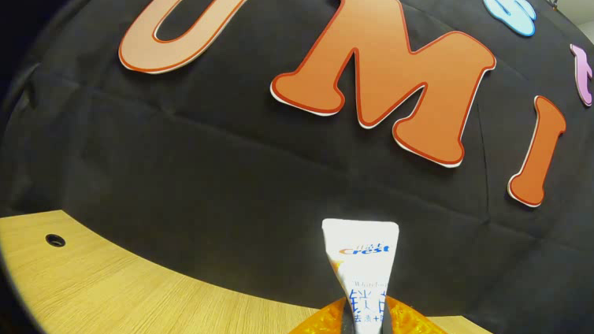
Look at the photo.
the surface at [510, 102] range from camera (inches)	15.7
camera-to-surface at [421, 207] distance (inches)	16.4
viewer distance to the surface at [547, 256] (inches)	15.8
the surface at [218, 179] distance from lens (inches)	16.2
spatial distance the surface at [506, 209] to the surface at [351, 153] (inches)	15.4
